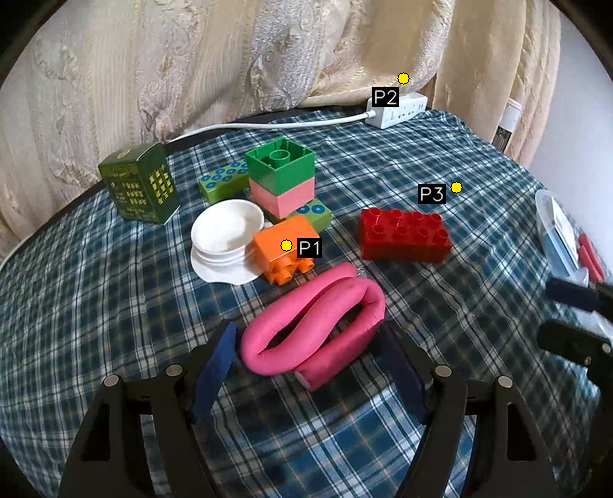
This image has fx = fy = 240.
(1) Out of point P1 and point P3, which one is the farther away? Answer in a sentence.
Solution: Point P3 is more distant.
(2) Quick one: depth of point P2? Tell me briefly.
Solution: About 248 mm from the camera.
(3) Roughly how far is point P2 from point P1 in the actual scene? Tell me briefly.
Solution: roughly 324 mm
